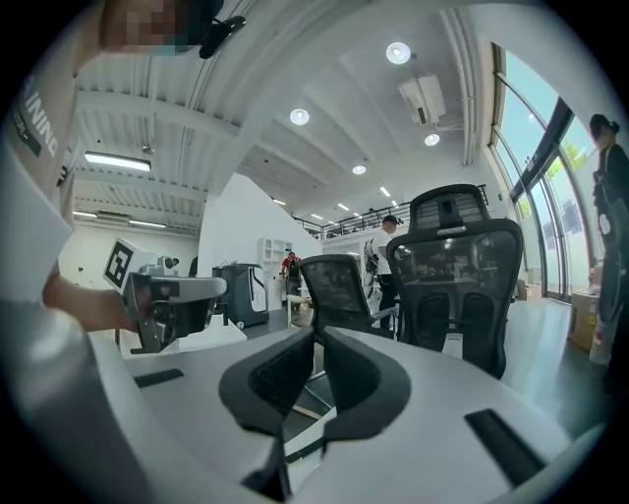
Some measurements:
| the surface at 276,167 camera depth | 573.8 centimetres |
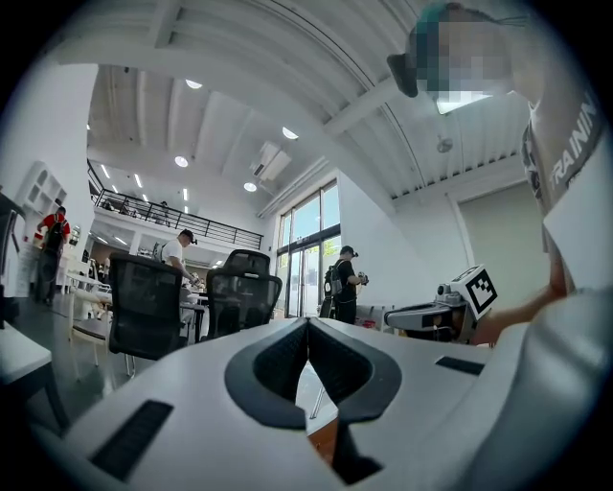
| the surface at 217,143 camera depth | 433.8 centimetres |
